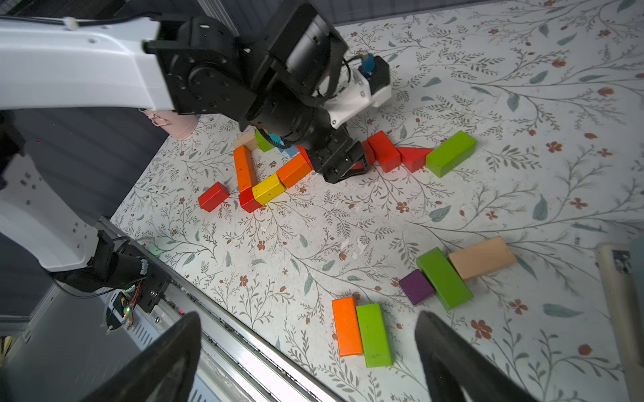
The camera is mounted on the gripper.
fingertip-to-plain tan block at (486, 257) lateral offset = right 20 centimeters
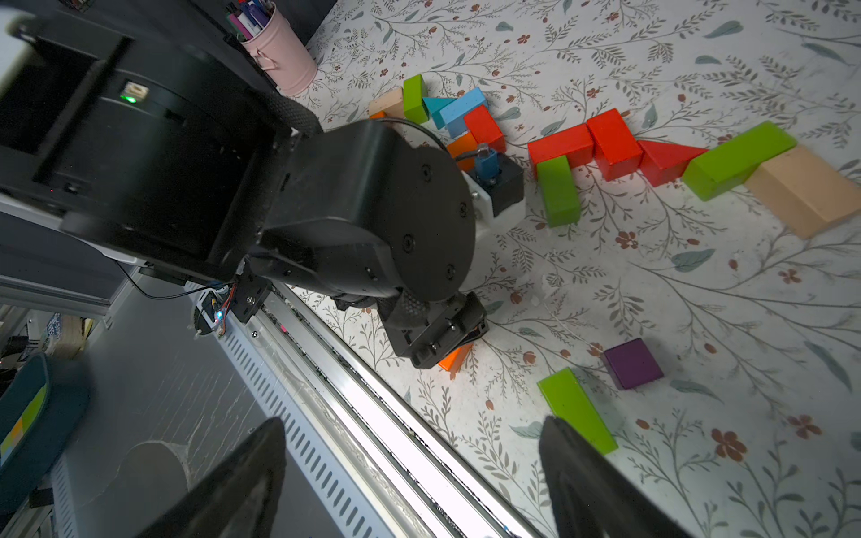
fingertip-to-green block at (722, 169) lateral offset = right 25 centimeters
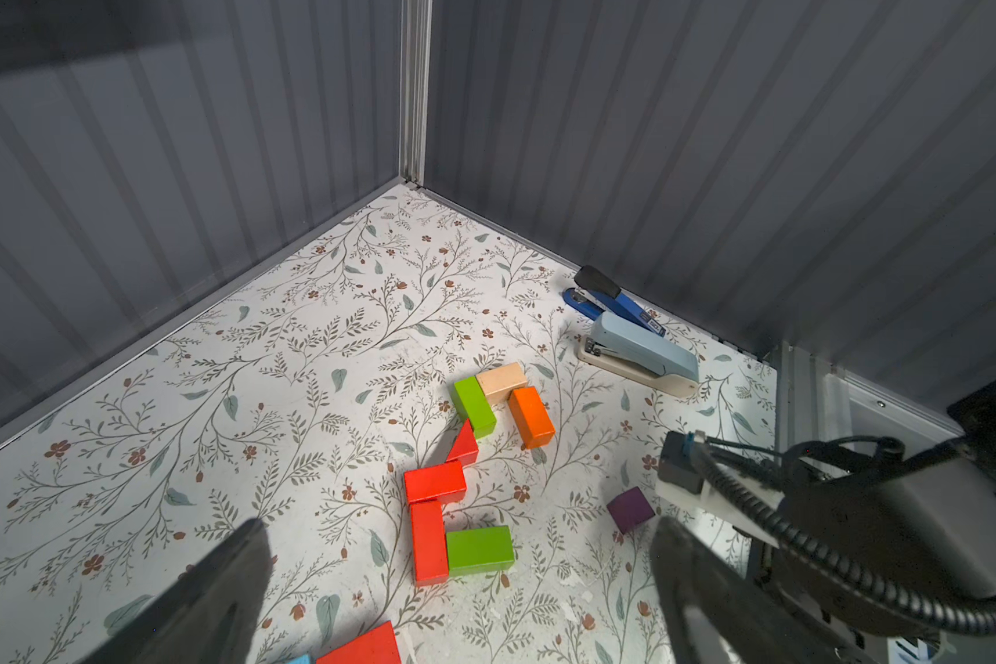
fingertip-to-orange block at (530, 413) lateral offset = right 8 centimeters
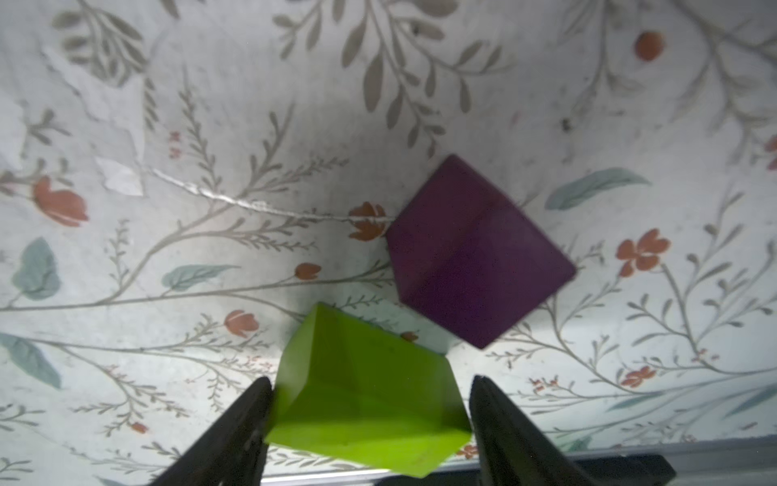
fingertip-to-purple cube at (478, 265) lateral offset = right 2 centimeters
